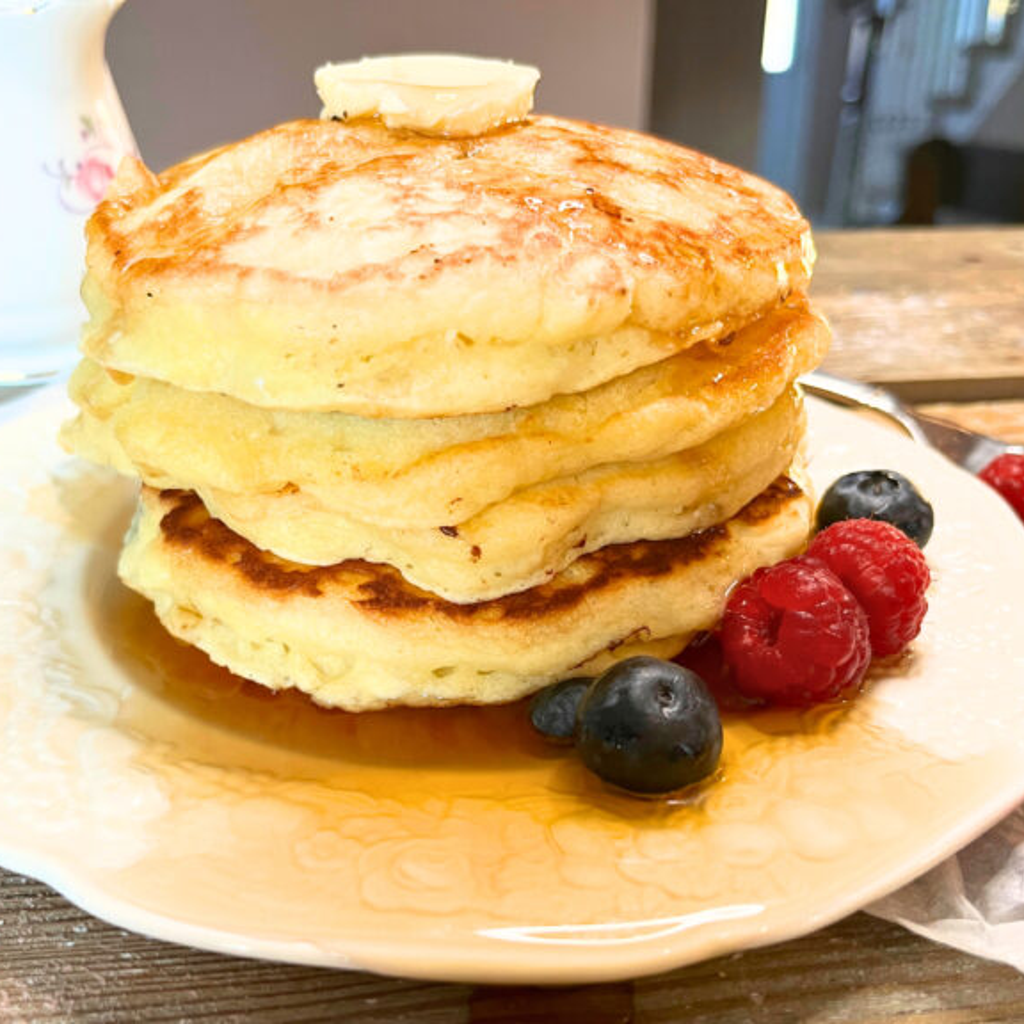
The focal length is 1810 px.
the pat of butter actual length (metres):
0.032
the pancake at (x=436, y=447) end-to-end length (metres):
0.098
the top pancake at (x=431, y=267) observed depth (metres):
0.224
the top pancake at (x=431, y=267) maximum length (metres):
0.093
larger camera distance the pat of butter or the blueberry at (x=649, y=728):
pat of butter
